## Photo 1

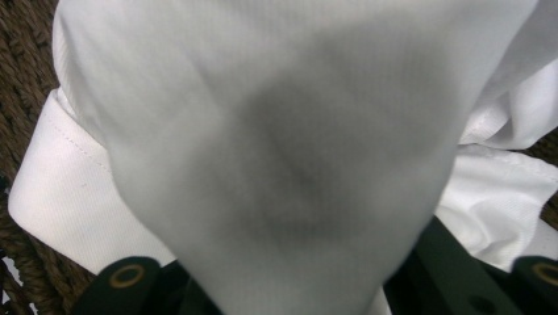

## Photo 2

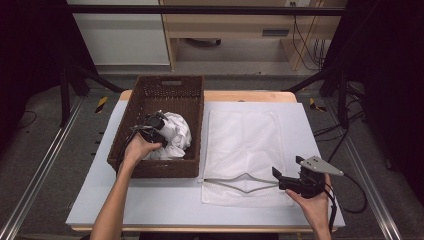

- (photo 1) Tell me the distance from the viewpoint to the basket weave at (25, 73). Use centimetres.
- About 13.3 cm.
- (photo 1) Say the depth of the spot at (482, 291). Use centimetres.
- 5.3 cm, roughly.
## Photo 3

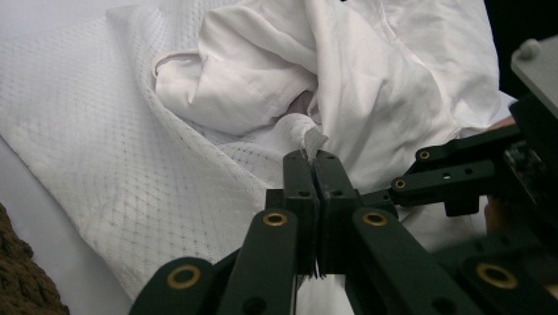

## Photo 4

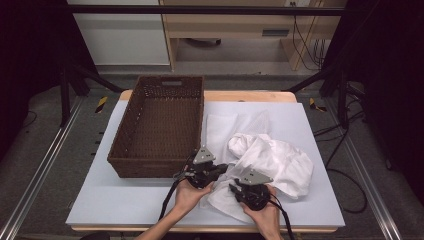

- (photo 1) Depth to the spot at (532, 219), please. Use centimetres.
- About 11.1 cm from the camera.
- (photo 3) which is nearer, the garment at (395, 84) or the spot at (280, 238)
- The spot at (280, 238) is in front.
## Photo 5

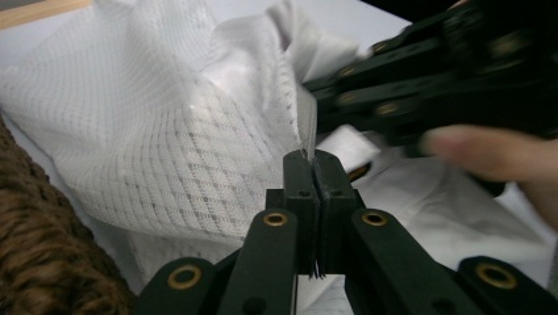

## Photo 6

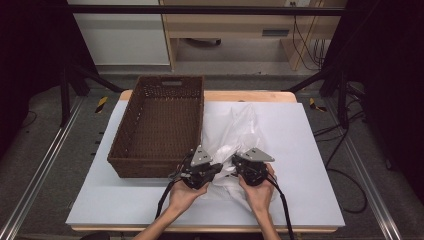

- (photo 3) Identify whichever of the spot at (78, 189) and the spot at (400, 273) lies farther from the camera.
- The spot at (78, 189), by depth.
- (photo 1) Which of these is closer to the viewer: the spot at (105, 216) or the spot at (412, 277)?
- The nearer one is the spot at (412, 277).
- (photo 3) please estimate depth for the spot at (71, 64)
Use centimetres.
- The depth is 23.6 cm.
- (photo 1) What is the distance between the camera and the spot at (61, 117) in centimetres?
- The spot at (61, 117) sits about 11.1 cm away.
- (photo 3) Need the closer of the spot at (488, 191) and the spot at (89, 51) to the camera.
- The spot at (488, 191) sits closer.
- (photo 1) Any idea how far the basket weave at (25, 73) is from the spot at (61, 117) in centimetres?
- Around 4.6 cm.
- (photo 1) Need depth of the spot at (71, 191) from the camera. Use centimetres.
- I'd estimate 11.1 cm.
